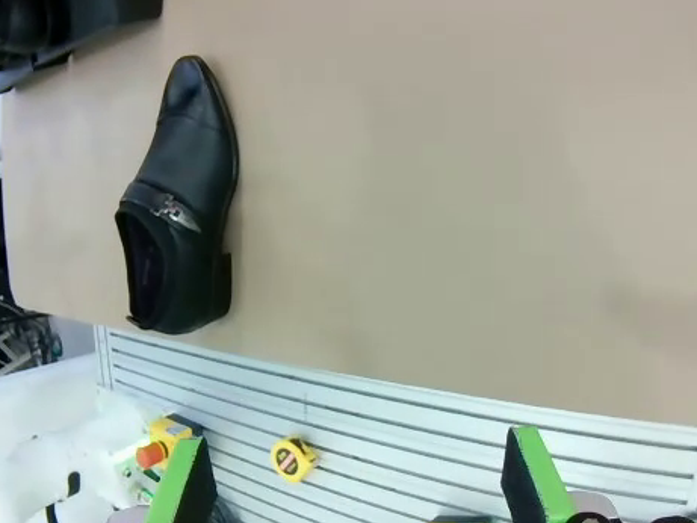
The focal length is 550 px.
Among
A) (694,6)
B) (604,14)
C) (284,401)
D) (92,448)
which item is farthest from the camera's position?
(92,448)

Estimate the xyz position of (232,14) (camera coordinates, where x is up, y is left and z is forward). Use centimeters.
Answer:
(25.0, 11.7, 50.8)

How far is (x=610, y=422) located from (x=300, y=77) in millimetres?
438

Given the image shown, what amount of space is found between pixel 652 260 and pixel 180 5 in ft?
1.746

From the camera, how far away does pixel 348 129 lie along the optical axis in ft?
1.476

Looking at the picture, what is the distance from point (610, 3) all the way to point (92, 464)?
92.3 cm

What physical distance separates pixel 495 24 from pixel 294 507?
67.1 centimetres

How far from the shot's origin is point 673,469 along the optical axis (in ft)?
1.450

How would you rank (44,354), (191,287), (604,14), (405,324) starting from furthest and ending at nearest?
(44,354) > (191,287) > (405,324) > (604,14)

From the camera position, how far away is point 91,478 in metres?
0.794

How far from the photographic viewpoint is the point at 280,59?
481mm

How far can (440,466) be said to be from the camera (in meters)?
0.593

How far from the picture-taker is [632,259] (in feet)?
1.101

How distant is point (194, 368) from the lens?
2.693 ft

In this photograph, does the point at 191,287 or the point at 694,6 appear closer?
the point at 694,6

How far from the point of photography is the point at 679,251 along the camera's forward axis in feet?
1.039

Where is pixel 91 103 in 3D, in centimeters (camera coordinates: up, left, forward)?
(21.7, 34.7, 66.7)

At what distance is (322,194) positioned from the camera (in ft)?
1.549

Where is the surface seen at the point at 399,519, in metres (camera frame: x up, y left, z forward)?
(-0.321, -0.064, 0.632)

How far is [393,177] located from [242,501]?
0.611 m

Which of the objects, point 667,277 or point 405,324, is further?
point 405,324

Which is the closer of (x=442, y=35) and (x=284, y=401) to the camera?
(x=442, y=35)

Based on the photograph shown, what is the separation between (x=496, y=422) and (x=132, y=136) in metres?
0.532
